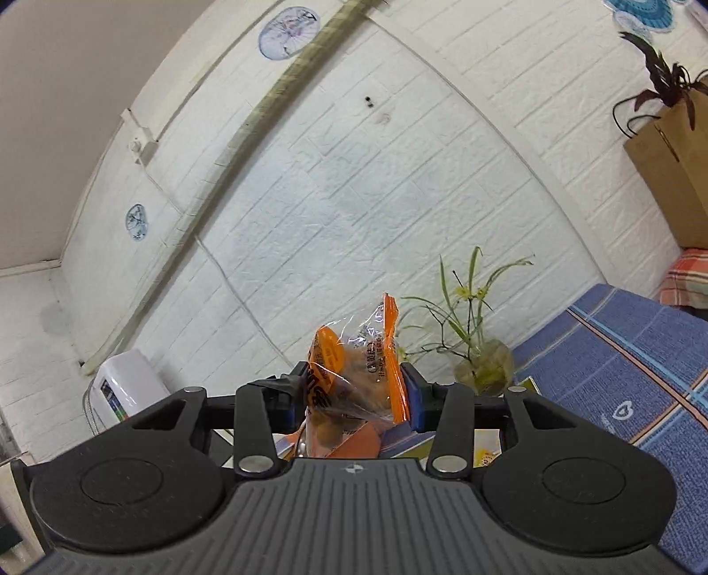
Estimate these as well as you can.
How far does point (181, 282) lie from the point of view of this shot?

81.3 centimeters.

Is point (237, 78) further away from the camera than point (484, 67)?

Yes.

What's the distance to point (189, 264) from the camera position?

79.5 centimeters.

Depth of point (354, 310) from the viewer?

68.5 centimeters.

